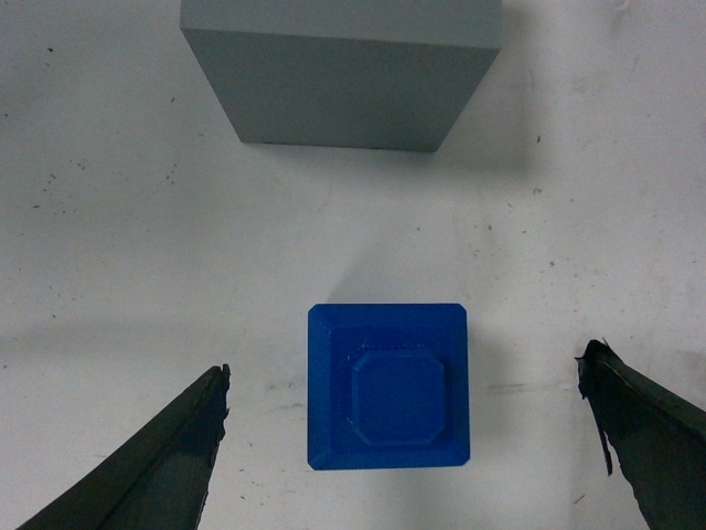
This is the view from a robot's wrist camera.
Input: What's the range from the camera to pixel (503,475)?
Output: The camera is separated from pixel (503,475) by 18.4 cm.
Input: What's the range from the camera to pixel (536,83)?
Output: The camera is separated from pixel (536,83) by 20.5 cm.
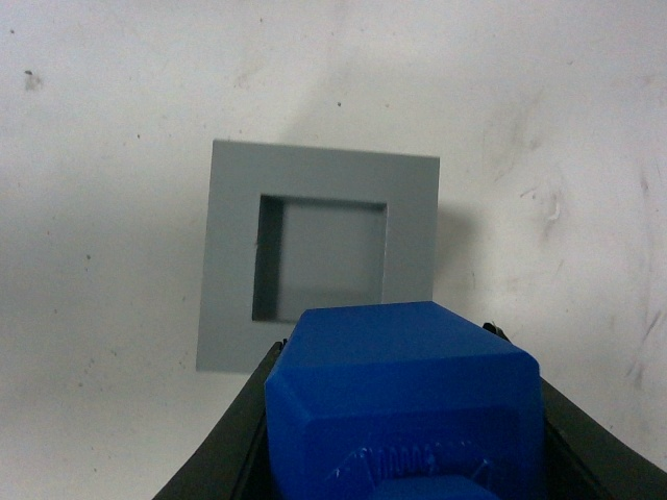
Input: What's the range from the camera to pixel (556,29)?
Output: The camera is separated from pixel (556,29) by 25.0 cm.
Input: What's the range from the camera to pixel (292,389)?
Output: The camera is separated from pixel (292,389) by 6.5 cm.
